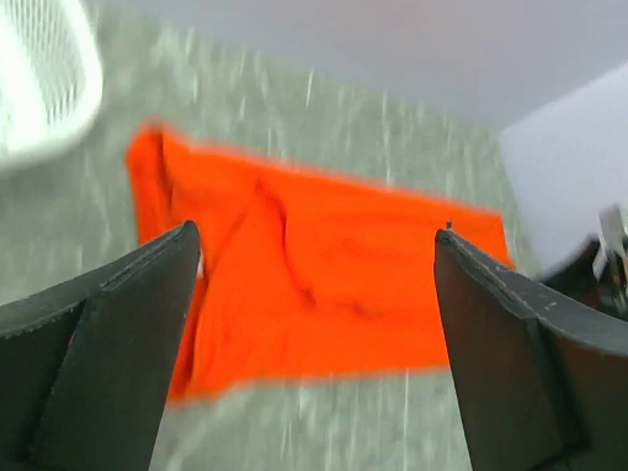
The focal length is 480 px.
The gripper lines up with the white basket @ (22, 78) by moving to the left.
direction to move the cloth @ (315, 285) to reach the white basket @ (22, 78), left or right: left
The white basket @ (22, 78) is the target; the vertical direction the cloth @ (315, 285) needs to travel in the image is up.
